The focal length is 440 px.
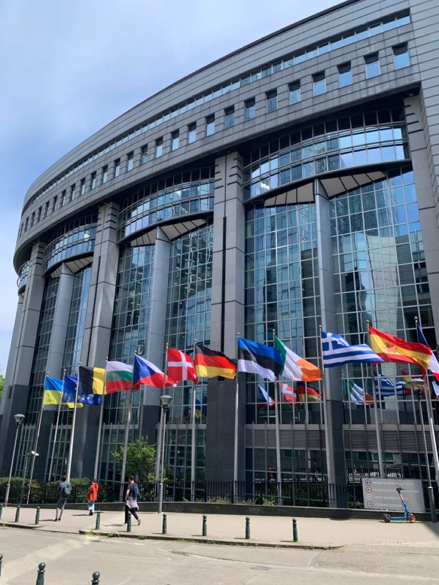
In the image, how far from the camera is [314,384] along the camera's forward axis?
104 ft

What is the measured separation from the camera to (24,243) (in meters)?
60.2

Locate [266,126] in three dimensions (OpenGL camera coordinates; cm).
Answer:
(392, 1376, -3669)

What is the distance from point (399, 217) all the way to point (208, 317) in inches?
678

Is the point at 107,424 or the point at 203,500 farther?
the point at 107,424

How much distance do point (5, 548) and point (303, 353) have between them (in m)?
23.1

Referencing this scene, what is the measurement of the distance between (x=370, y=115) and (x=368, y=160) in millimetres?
4157

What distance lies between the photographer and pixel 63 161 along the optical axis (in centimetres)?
5806

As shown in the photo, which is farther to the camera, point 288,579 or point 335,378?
point 335,378

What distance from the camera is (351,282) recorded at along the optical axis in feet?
108

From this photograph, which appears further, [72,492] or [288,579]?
[72,492]

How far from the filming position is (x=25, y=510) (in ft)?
82.8

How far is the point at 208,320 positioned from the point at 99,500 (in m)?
16.3

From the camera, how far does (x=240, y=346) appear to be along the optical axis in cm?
2417

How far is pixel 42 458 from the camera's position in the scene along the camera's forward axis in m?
45.8

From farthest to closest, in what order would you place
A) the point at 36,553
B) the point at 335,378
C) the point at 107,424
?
the point at 107,424, the point at 335,378, the point at 36,553

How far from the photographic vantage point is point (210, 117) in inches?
1626

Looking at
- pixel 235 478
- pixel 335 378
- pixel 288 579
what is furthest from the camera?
pixel 335 378

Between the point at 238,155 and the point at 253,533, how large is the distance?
1240 inches

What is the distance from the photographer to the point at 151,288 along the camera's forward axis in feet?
139

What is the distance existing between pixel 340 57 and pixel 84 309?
118 feet

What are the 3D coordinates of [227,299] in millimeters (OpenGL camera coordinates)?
(641, -522, -35312)

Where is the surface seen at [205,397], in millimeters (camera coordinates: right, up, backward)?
(-1153, -8636, -36500)
